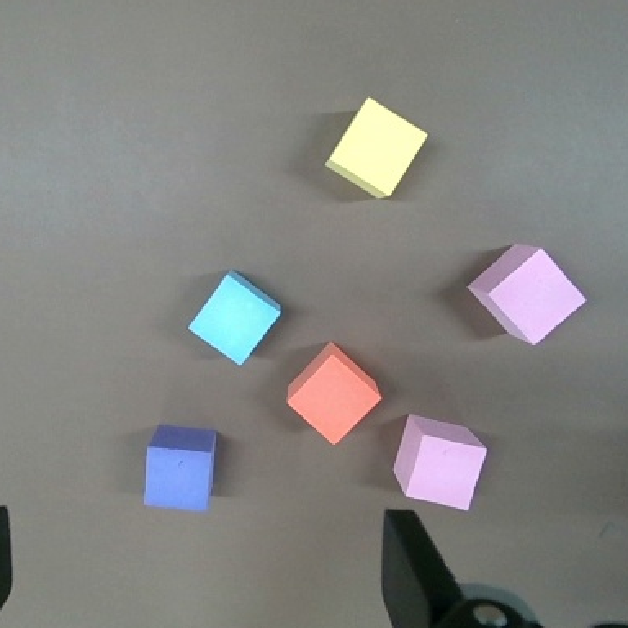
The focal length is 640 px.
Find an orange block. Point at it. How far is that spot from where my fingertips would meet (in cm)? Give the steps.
Where the fingertips would meet: pixel (195, 545), depth ≈ 16.4 cm
Orange block: pixel (334, 393), depth ≈ 57.2 cm
Ahead = object depth − fingertip depth = 57.2 − 16.4 = 40.8 cm
Right of the fingertips ≈ 9.9 cm
Down from the fingertips ≈ 1.6 cm
Straight-line distance = √(ahead² + right² + down²) = √(40.8² + 9.9² + 1.6²) = 42.0 cm
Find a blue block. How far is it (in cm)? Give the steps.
Position in the image: (239, 314)
Edges: (214, 348), (257, 288)
Size in the image = √((257 − 214)² + (348 − 288)²) = 74 px
Physical size ≈ 6.6 cm
Depth = focal length × physical size / size in the image = 640 × 6.6 / 74 = 57.1 cm
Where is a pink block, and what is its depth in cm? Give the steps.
Position in the image: (522, 290)
Edges: (498, 261), (556, 325)
Size in the image = √((556 − 498)² + (325 − 261)²) = 86 px
Physical size ≈ 7.6 cm
Depth = focal length × physical size / size in the image = 640 × 7.6 / 86 = 56.6 cm
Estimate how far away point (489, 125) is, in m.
0.59
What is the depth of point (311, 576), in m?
0.67
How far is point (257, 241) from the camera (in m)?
0.62
